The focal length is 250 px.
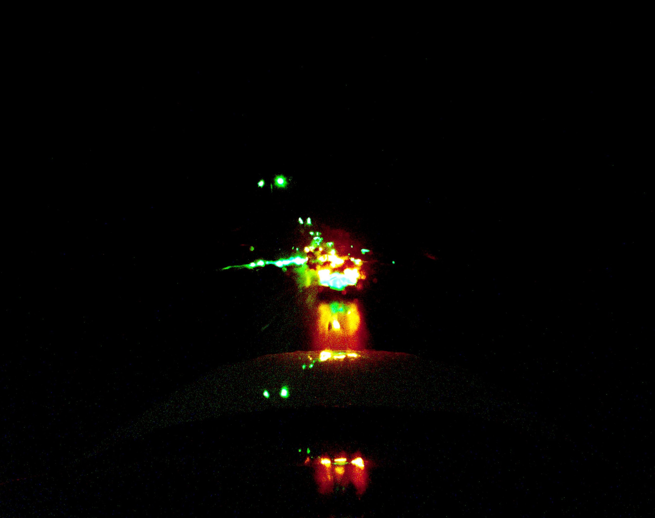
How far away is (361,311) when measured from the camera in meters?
6.76

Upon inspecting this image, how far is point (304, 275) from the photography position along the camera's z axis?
57.5 meters

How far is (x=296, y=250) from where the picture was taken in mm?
57600

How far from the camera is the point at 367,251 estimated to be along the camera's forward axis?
54.7 meters

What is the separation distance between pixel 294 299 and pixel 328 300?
1401 mm

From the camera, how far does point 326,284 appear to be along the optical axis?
386 inches

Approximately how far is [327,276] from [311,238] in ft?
159

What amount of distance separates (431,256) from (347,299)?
19.2 m

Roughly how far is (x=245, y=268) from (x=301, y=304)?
12093mm

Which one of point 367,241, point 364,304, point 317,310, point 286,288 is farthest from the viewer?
point 367,241

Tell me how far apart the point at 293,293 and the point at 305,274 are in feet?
156

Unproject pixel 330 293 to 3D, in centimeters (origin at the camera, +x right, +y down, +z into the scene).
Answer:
(-8, 146, 999)

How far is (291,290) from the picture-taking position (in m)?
11.5

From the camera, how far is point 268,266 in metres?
24.1

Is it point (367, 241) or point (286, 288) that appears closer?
point (286, 288)

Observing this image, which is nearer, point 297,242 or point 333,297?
point 333,297

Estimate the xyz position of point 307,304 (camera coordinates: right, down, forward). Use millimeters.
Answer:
(-799, 1494, 7913)

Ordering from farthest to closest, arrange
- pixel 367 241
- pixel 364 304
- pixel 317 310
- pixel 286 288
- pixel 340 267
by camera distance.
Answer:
pixel 367 241 → pixel 286 288 → pixel 340 267 → pixel 364 304 → pixel 317 310

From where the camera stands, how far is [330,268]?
391 inches

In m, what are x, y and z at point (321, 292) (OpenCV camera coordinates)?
(-0.43, 1.40, 10.00)

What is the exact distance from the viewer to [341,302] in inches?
326

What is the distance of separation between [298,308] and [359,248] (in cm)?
4796
